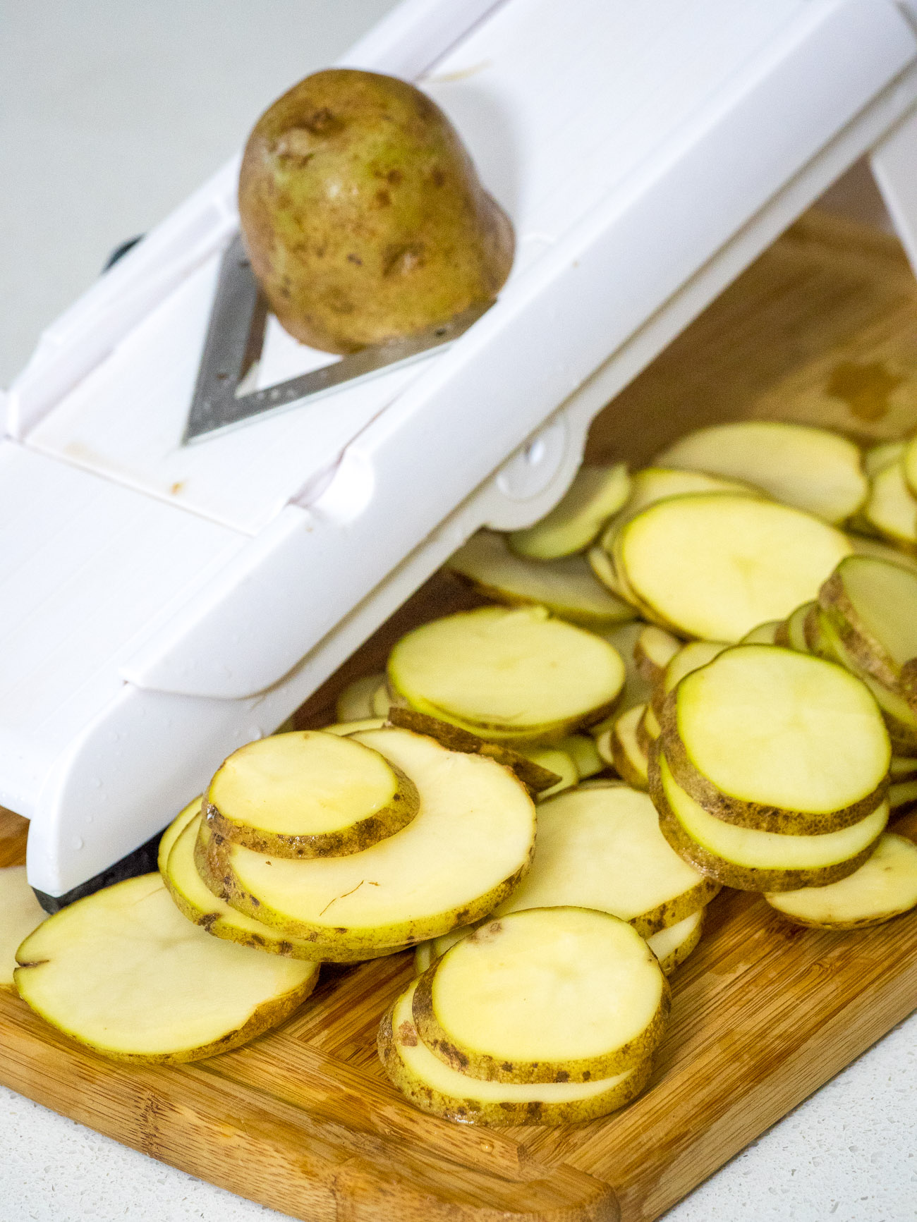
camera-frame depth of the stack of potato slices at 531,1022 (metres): 0.451
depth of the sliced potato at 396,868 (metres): 0.477
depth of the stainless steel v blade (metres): 0.600
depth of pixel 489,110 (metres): 0.629
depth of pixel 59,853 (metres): 0.498
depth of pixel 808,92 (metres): 0.586
